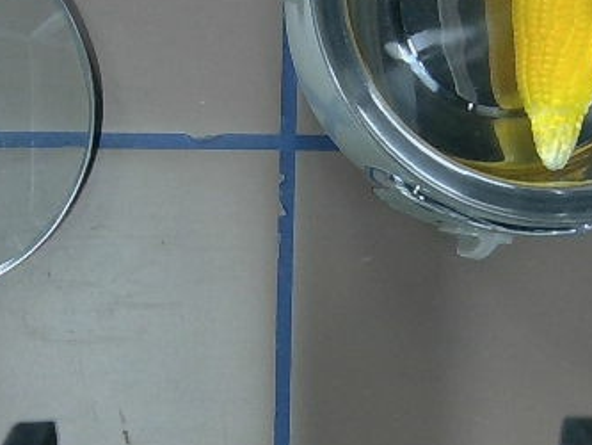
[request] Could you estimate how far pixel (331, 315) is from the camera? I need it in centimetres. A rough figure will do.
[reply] about 53cm
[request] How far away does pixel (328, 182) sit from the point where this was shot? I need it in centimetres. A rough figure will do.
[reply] about 52cm
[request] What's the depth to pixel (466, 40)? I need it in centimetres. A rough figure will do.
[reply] about 48cm
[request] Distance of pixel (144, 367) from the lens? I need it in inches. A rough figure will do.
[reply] about 21in
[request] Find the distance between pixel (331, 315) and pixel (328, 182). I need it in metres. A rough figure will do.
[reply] about 0.08m
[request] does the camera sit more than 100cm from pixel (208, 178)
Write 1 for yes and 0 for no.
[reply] 0
